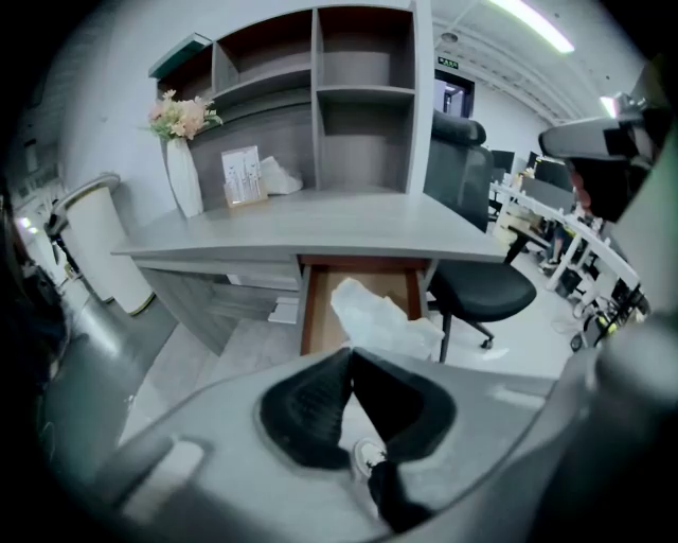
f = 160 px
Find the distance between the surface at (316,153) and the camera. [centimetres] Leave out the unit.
35.7
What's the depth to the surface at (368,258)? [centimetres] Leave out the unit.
22.8
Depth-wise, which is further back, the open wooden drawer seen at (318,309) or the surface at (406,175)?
surface at (406,175)
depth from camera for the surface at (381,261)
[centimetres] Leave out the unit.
23.0
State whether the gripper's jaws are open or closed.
Closed or nearly closed at the tips
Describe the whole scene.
A grey desk with built-in shelves stands in an office, with a white vase of pale pink flowers, a small upright card and a crumpled white item on top. A drawer under the desktop is pulled open, and a crumpled white item is at the tips of a black gripper in front of it. A black office chair is on the right, with more workstations in the background.
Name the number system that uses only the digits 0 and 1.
Binary
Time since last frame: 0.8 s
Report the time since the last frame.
The time since the last frame is 0.8 s.
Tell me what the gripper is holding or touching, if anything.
The gripper appears to be holding a crumpled white item that looks like tissue or paper.
